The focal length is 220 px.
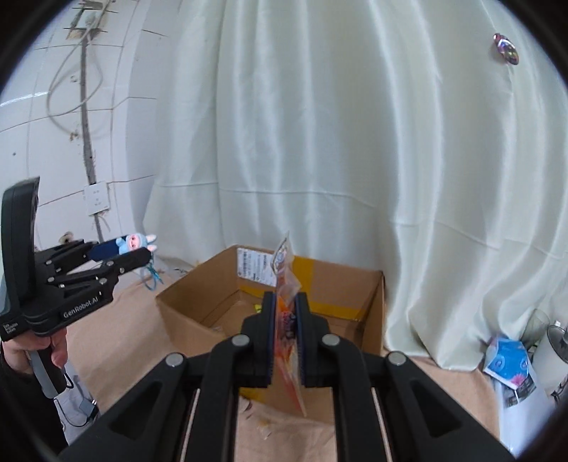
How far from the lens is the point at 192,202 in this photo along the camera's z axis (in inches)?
17.76

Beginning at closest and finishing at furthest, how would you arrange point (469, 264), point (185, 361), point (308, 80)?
point (185, 361) → point (469, 264) → point (308, 80)

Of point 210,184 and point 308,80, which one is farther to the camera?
point 210,184

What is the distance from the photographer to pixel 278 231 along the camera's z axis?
0.46m

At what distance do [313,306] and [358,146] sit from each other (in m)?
0.34

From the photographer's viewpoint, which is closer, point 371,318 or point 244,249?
point 371,318

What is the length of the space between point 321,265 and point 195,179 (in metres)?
0.32

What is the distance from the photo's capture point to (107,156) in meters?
0.48

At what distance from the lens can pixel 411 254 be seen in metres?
0.31

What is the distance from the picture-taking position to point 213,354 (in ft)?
0.23

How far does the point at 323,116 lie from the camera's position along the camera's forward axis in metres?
0.36

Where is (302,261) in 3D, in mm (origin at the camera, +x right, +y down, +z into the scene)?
(37, 41, 451)

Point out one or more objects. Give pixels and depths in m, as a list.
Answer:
- thin snack packet (286,313): 0.109 m
- cardboard box (320,284): 0.450 m

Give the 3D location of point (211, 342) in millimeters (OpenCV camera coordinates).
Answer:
(-98, 135, 256)

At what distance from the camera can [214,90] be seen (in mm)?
342

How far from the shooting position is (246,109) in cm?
35.8

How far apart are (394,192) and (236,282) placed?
0.41 meters

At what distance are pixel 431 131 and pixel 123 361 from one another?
72.2 cm
